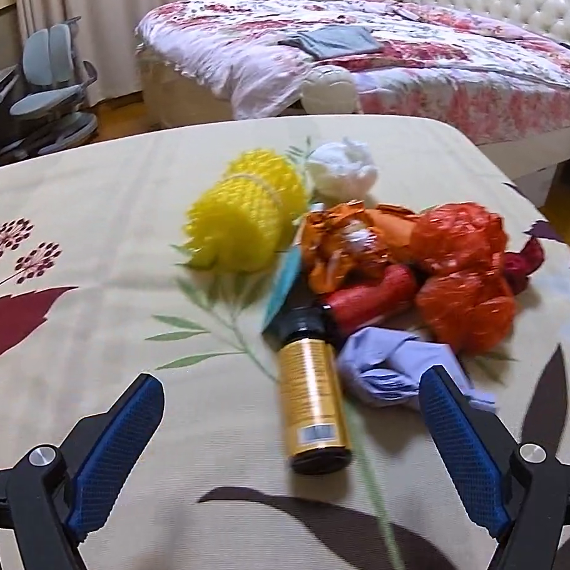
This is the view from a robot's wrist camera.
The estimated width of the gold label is 2.3 cm.
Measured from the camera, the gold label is 14.1 cm away.
